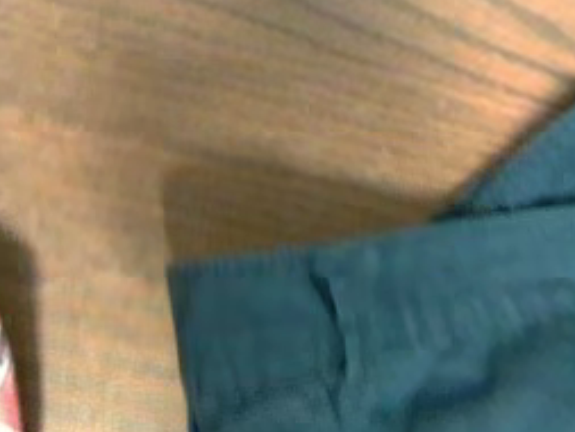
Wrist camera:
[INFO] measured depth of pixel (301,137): 10.7 inches
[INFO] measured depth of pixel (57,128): 10.1 inches
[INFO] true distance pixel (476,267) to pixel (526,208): 1.4 inches
